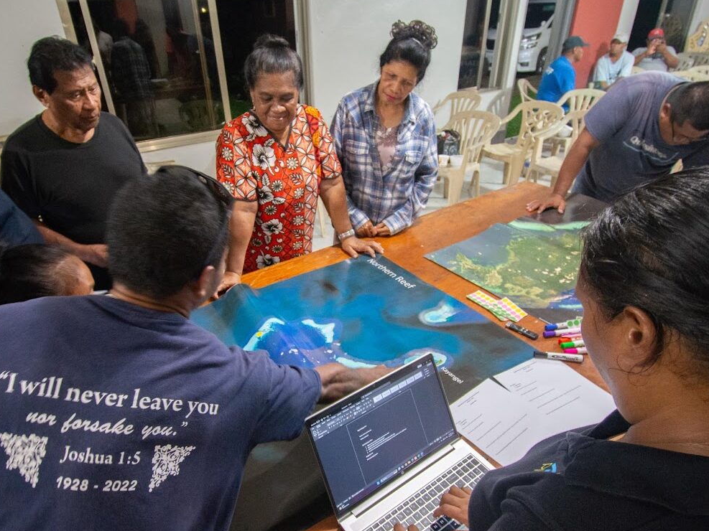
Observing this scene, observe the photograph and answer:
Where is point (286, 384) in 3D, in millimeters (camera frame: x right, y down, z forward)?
(-133, 233, 867)

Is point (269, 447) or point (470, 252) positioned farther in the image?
point (470, 252)

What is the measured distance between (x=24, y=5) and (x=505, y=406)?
3.69 metres

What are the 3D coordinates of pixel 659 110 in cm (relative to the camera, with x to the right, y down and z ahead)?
(128, -65, 199)

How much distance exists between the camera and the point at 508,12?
17.5 ft

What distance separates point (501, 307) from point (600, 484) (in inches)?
36.8

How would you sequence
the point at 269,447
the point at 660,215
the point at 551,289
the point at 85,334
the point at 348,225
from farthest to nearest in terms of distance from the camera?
the point at 348,225
the point at 551,289
the point at 269,447
the point at 85,334
the point at 660,215

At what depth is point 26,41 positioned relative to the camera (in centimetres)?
287

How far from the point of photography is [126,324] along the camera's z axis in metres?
0.74

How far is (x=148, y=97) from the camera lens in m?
3.73

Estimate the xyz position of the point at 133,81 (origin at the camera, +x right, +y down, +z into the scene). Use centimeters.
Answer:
(-184, -153, 359)

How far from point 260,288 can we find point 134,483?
0.93 meters

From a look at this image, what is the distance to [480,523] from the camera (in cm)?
71

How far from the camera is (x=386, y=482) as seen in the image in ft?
2.99

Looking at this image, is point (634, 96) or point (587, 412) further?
point (634, 96)

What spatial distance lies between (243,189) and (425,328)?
817 millimetres

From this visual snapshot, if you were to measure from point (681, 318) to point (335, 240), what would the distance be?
1.56 meters

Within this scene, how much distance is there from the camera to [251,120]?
162 cm

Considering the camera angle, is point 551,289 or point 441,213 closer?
point 551,289

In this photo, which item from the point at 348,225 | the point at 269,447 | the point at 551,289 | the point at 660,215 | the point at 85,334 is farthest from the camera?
the point at 348,225

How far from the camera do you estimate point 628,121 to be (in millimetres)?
2084

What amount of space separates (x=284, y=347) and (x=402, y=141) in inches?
42.5

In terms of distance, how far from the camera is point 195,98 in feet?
13.0
